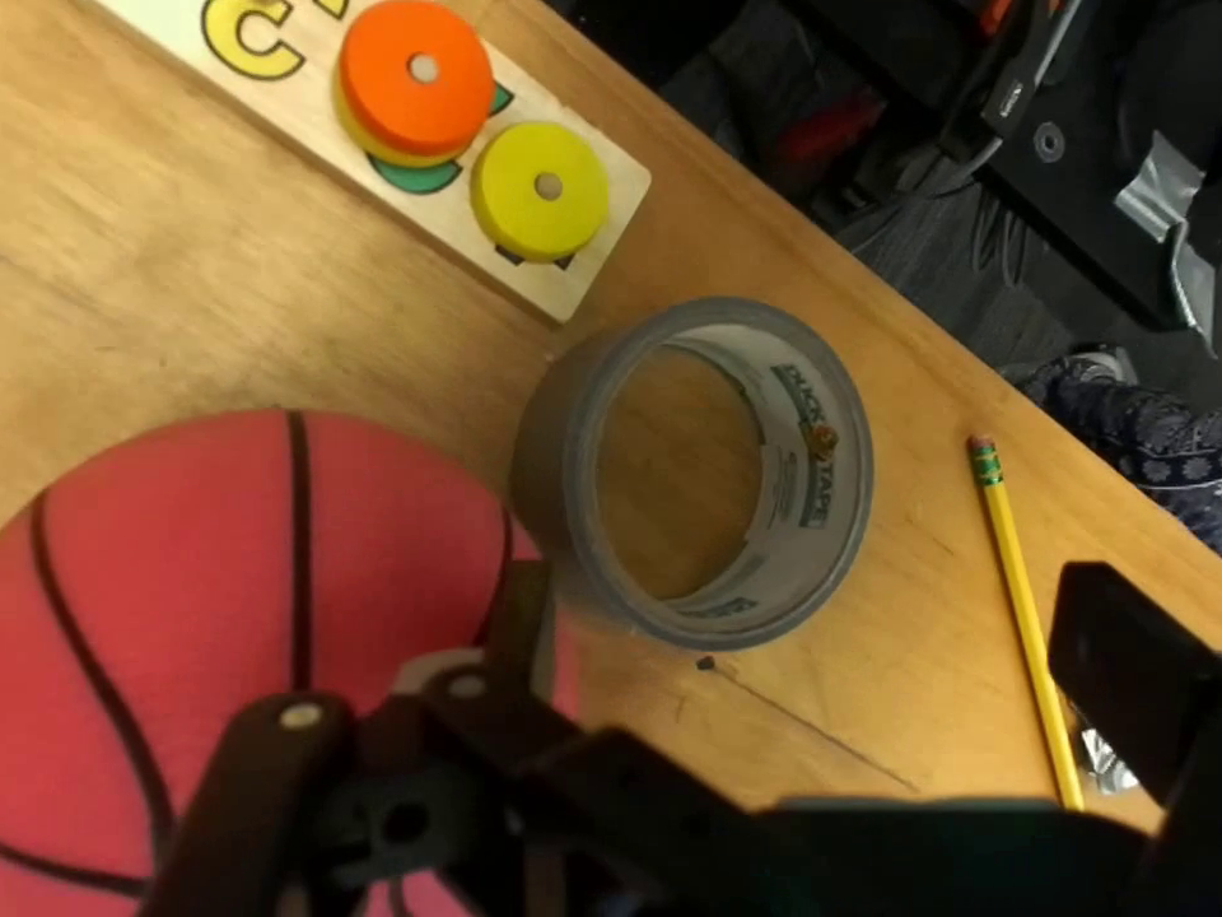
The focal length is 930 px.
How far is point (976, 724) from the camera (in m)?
0.33
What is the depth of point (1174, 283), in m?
0.49
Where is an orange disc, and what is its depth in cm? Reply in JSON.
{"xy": [391, 89], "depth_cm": 22.2}
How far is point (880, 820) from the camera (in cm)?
9.4
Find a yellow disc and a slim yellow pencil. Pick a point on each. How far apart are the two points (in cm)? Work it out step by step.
Yellow disc: pixel (513, 205), depth ~ 24.4 cm
Slim yellow pencil: pixel (1020, 599), depth ~ 33.2 cm
Offset in the image plane ~ 20.5 cm
Depth offset = 33.2 - 24.4 = 8.8 cm
Total distance = sqrt(offset in the image plane**2 + depth offset**2) = sqrt(20.5**2 + 8.8**2) = 22.3 cm
